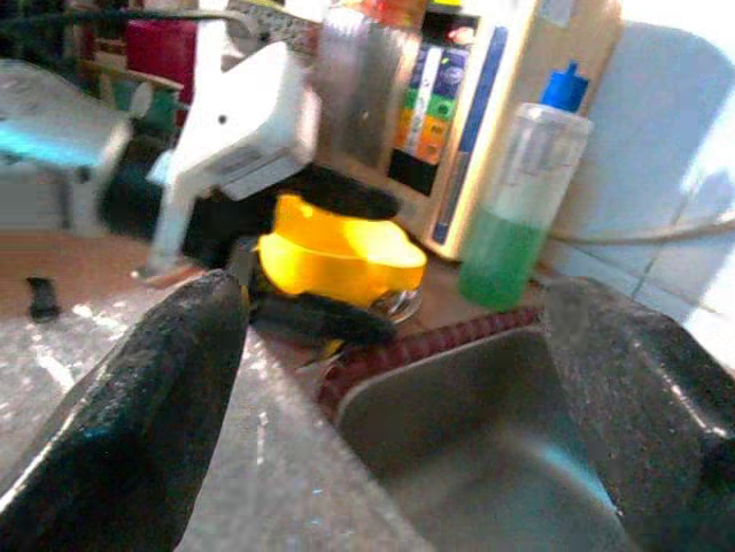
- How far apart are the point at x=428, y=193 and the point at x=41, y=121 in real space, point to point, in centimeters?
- That's roughly 33.0cm.
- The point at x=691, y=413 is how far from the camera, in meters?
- Looks like 0.060m.
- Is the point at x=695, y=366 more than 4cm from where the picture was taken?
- Yes.
